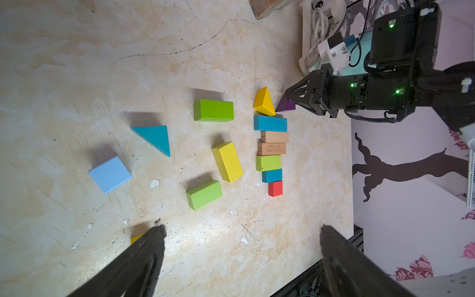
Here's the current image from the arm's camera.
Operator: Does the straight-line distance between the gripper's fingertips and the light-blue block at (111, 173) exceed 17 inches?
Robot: no
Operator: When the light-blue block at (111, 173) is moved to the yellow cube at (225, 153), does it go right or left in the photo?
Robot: right
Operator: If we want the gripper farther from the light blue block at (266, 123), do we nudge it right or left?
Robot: left
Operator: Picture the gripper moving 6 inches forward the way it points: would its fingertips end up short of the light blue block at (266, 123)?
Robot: yes
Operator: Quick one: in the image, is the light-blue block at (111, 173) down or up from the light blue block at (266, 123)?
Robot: down
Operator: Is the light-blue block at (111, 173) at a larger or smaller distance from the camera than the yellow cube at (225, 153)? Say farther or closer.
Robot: closer
